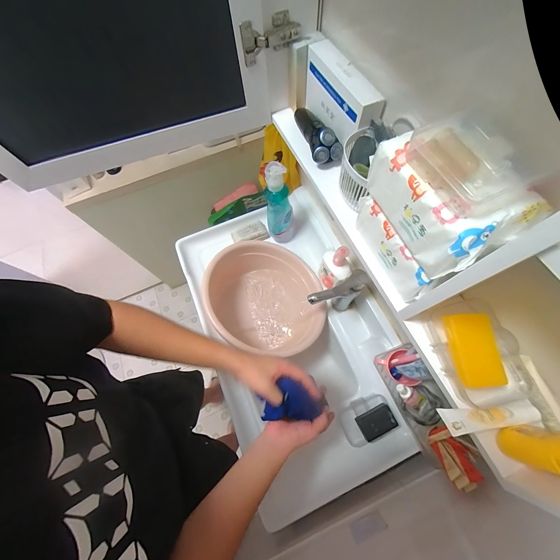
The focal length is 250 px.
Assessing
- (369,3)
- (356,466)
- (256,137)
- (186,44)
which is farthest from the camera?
(256,137)

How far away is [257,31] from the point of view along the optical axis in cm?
40.9

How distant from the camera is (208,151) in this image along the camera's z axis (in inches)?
37.20

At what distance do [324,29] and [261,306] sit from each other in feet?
2.18

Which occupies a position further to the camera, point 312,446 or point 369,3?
point 312,446

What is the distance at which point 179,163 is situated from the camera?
92.8 cm

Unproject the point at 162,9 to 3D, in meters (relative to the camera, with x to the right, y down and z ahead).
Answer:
(-0.111, -0.256, 0.232)

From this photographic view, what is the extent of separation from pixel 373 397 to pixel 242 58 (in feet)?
2.65

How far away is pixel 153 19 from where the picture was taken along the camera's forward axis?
24.0cm

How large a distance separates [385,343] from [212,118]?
2.248 ft

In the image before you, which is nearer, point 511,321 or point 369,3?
point 511,321

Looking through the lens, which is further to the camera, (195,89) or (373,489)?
(373,489)

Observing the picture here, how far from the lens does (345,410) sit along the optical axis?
0.65 meters

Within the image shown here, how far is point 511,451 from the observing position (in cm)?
28.0

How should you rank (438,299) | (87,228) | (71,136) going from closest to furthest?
(438,299) < (71,136) < (87,228)

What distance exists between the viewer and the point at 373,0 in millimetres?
409

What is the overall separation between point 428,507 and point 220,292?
0.68 meters

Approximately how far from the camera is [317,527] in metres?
0.53

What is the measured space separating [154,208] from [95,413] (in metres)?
0.92

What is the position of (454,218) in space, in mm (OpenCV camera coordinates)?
(167, -59, 235)

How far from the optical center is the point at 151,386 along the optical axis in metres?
0.62

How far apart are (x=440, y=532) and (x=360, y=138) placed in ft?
2.10

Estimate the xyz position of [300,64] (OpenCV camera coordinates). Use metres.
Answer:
(0.039, -0.412, 0.468)
